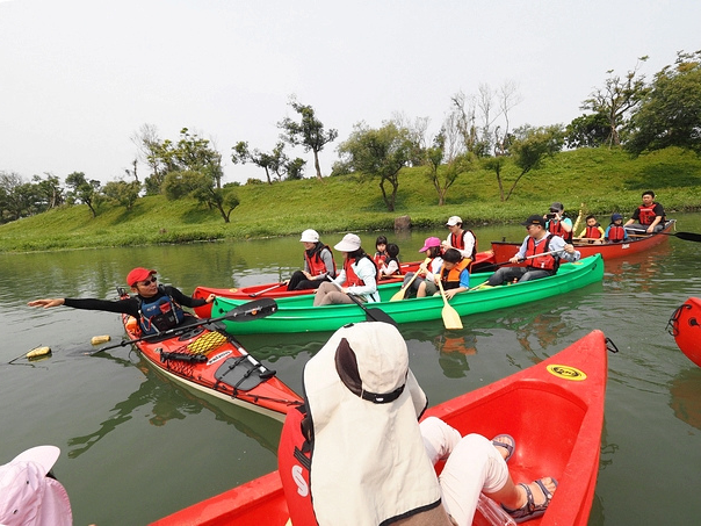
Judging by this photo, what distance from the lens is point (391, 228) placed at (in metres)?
25.2

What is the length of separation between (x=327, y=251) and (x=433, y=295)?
7.81 ft

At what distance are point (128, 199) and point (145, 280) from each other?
47.4 metres

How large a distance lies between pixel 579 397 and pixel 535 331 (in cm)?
328

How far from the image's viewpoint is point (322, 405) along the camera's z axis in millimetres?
1191

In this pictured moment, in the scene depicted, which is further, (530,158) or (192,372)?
(530,158)

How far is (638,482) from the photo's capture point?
2680mm

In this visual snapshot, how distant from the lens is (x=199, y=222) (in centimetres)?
3835

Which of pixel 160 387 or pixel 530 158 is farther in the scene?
pixel 530 158

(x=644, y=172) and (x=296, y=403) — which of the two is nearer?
(x=296, y=403)

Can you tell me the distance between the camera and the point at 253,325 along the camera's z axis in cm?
618

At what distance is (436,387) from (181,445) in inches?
115

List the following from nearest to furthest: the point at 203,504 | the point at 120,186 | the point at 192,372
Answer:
the point at 203,504 → the point at 192,372 → the point at 120,186

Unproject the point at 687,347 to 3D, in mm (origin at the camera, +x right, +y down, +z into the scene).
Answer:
(3812, 956, 3799)

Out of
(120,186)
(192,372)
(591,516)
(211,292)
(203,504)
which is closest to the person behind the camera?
(203,504)

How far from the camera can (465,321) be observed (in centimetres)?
631

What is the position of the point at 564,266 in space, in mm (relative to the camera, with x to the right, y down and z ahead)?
(4615, 73, 7327)

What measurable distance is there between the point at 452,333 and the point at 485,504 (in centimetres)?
403

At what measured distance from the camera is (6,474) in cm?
150

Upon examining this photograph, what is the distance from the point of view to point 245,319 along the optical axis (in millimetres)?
5317

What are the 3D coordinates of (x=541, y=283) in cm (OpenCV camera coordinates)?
(375, 41, 669)

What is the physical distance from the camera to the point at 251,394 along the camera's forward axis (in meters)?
3.67

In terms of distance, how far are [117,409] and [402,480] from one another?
4.66m
